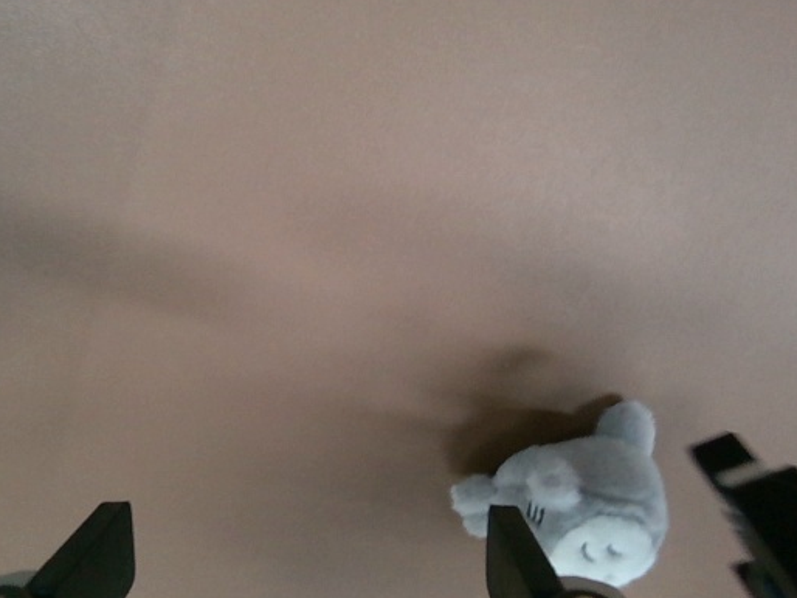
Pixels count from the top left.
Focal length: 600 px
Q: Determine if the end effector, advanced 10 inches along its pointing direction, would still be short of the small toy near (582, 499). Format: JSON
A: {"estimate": false}
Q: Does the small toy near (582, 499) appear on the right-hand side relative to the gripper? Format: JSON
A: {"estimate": true}
